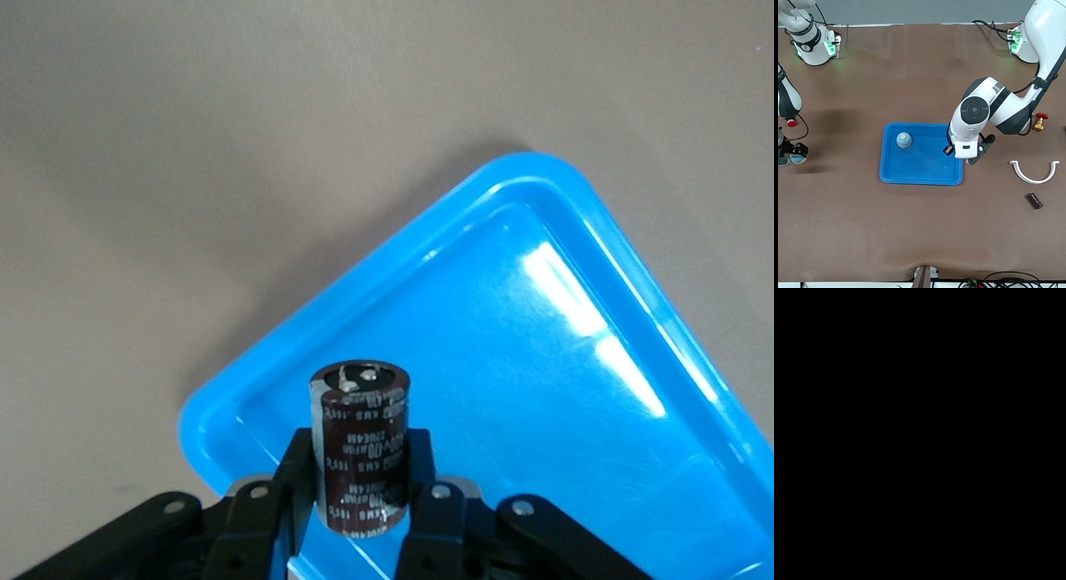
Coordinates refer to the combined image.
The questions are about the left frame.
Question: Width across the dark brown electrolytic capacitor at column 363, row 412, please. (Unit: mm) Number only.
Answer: 27

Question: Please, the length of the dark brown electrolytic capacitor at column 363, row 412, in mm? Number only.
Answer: 52

